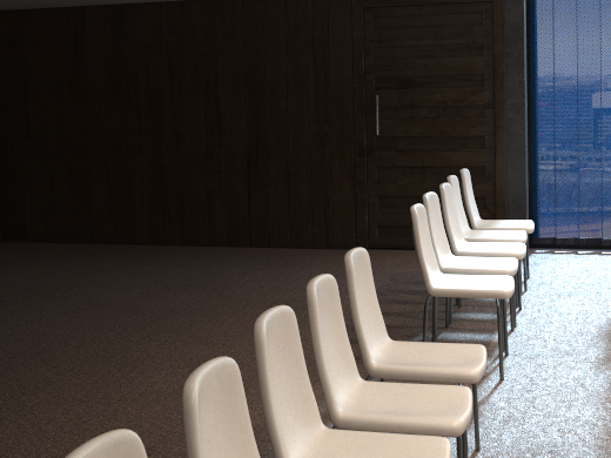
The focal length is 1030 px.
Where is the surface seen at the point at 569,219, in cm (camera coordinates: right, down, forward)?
(242, -10, 960)

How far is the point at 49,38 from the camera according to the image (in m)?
10.5

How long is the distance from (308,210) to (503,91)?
2167 millimetres

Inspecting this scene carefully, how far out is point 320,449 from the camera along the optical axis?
326cm

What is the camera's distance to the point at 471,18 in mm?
9377

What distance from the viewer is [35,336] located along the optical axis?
6.72 meters

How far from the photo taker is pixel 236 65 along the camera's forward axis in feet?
32.7

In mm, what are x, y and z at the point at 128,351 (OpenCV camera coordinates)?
(-1074, 740, 6288)

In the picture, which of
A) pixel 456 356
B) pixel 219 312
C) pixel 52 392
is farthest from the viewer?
pixel 219 312

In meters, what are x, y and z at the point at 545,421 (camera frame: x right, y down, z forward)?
(1.11, 0.88, 4.90)

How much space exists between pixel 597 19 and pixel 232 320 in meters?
4.59

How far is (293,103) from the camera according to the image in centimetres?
988

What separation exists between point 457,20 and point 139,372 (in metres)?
5.08

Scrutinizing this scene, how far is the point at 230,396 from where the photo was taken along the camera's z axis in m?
2.70

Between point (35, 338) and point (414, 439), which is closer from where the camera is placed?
point (414, 439)

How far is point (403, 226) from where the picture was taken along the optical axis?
32.2 feet

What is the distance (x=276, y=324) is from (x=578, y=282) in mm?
5388

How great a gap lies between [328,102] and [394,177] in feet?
3.11

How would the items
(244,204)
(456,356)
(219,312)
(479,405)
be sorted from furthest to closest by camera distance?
(244,204) → (219,312) → (479,405) → (456,356)

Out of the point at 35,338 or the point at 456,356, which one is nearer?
the point at 456,356

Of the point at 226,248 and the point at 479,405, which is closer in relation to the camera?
the point at 479,405

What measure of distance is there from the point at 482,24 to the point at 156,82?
3250 millimetres

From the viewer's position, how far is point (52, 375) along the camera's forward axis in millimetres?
5808
